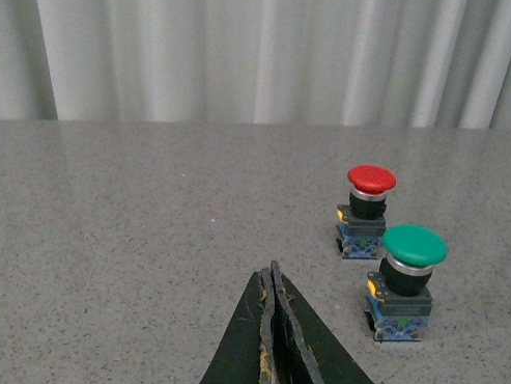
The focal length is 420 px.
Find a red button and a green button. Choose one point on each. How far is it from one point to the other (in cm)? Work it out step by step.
Red button: pixel (370, 180), depth ≈ 32.7 cm
Green button: pixel (414, 245), depth ≈ 25.1 cm
Gap in the image plane ≈ 4.2 cm
Depth gap = 32.7 − 25.1 = 7.6 cm
Distance = √(gap in the image plane² + depth gap²) = √(4.2² + 7.6²) = 8.7 cm
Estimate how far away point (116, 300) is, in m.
0.313
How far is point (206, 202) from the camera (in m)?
0.441
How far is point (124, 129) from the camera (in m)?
0.641
